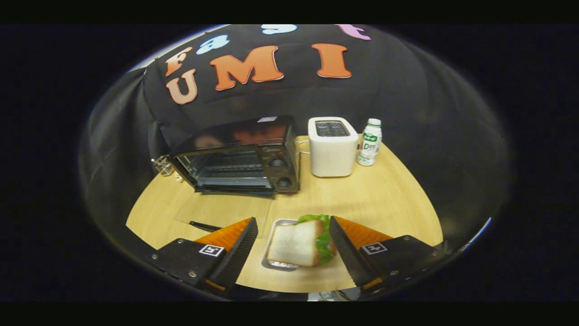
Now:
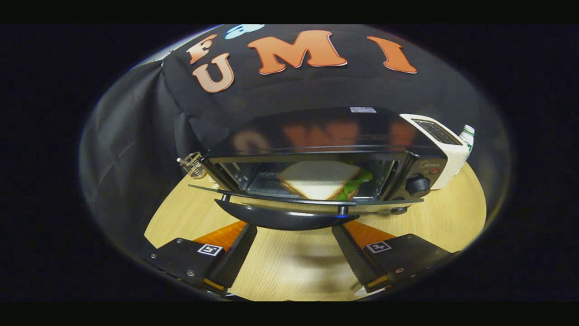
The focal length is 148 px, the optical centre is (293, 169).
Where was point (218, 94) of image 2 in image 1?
[185, 106]
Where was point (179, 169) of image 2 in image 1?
[151, 169]
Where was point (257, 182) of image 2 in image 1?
[203, 172]
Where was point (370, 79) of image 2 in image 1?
[302, 89]
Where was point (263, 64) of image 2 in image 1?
[218, 81]
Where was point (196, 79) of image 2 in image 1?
[169, 91]
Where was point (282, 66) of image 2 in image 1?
[232, 83]
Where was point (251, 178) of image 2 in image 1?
[198, 169]
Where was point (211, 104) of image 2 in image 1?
[179, 114]
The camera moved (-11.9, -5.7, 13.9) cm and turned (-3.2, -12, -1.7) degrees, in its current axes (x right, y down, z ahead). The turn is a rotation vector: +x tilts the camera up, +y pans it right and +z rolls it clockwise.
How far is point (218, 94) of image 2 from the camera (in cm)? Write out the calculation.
Same point in image 1: (185, 106)
Lens distortion: too large to triangulate
Estimated depth ≈ 63.3 cm
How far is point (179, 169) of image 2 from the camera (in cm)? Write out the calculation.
Same point in image 1: (151, 169)
Lens distortion: too large to triangulate
Estimated depth ≈ 82.9 cm
